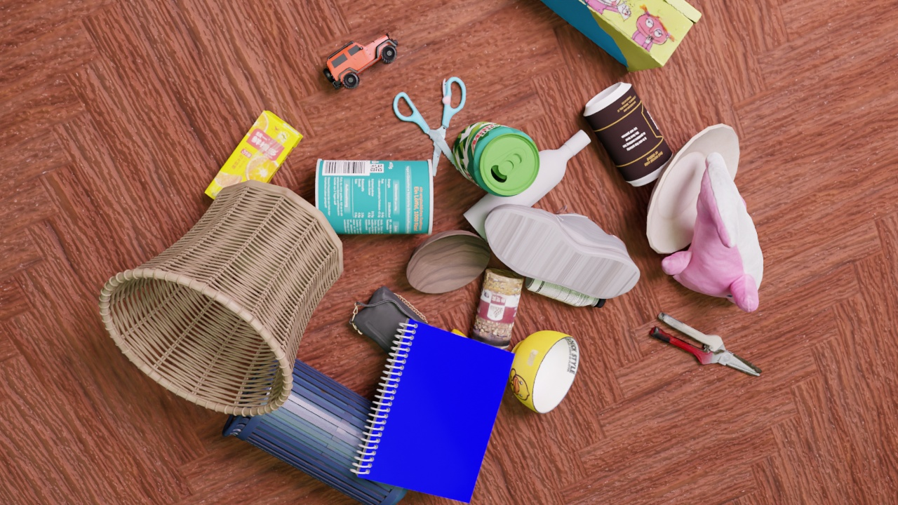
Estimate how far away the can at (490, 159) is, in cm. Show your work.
Endpoints: (453, 158), (539, 158)
True span ≈ 11.0 cm
Span in pixels = 539 - 453 = 86 px
Focal length ≈ 640 px
Depth = focal length * true span / span in pixels = 640 * 11.0 / 86 = 81.9 cm
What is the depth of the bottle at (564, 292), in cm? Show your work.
Endpoints: (524, 283), (602, 307)
True span ≈ 11.7 cm
Span in pixels = sqrt((602 - 524)^2 + (307 - 283)^2) = 82 px
Depth = focal length * true span / span in pixels = 640 * 11.7 / 82 = 91.3 cm
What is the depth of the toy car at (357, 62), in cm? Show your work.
Endpoints: (332, 85), (396, 40)
True span ≈ 10.0 cm
Span in pixels = sqrt((396 - 332)^2 + (85 - 40)^2) = 78 px
Depth = focal length * true span / span in pixels = 640 * 10.0 / 78 = 82.1 cm
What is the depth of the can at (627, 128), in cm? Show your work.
Endpoints: (601, 91), (656, 179)
True span ≈ 14.0 cm
Span in pixels = sqrt((656 - 601)^2 + (179 - 91)^2) = 104 px
Depth = focal length * true span / span in pixels = 640 * 14.0 / 104 = 86.2 cm
